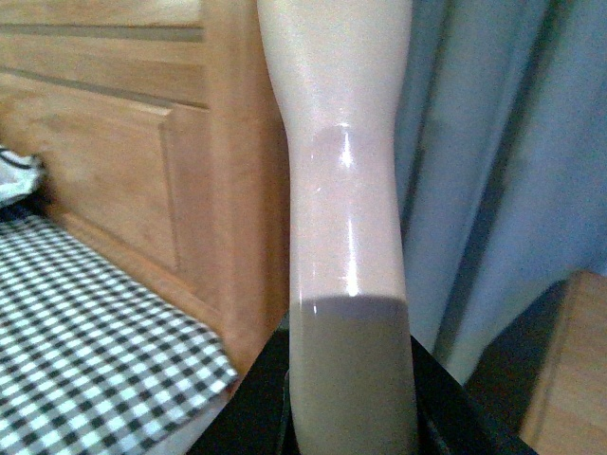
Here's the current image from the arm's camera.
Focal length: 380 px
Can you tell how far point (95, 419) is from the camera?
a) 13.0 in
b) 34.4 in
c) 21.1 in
a
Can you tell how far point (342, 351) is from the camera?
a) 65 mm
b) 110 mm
a
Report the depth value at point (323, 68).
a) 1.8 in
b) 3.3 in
b
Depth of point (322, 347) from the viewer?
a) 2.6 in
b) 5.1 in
a
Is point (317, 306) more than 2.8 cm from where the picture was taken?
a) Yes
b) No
a
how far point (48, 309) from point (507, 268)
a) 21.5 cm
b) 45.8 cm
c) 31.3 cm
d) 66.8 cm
d
